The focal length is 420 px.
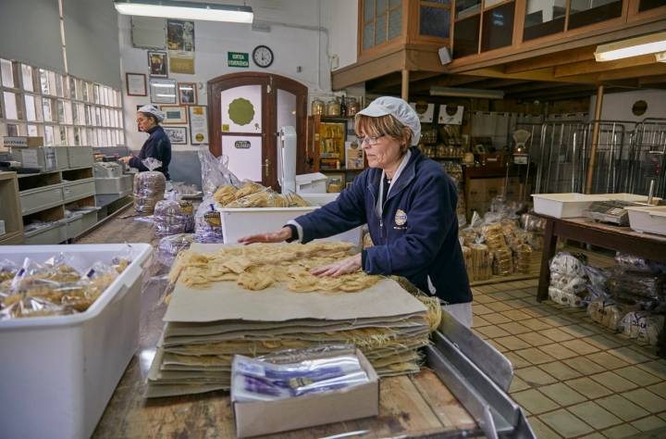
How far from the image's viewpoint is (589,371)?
2.83 m

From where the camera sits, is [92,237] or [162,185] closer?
[92,237]

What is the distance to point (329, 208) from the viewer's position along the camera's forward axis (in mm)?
1784

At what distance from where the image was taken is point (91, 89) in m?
5.57

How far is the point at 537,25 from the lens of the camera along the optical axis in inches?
158

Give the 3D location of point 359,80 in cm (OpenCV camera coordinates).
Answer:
(40, -212, 634)

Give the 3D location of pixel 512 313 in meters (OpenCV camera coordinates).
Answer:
(1.66, 0.87, 3.84)

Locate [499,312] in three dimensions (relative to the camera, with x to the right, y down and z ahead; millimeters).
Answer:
(1546, 861, 3855)

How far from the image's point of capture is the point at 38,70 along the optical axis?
438cm

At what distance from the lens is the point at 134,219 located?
282cm

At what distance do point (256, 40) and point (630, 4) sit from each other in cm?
532

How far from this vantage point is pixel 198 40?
668cm

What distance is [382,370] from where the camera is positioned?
919mm

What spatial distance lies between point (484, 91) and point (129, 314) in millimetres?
7351

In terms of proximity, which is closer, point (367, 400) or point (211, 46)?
point (367, 400)

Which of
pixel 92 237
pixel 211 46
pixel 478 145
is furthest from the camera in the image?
pixel 478 145

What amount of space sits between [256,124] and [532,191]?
18.4 feet

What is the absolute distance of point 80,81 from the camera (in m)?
5.29

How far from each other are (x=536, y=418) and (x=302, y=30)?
675 centimetres

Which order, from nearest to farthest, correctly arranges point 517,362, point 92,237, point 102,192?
point 92,237
point 517,362
point 102,192

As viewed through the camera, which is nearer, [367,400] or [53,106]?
[367,400]

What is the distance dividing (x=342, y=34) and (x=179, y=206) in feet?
17.9

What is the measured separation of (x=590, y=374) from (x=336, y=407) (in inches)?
109
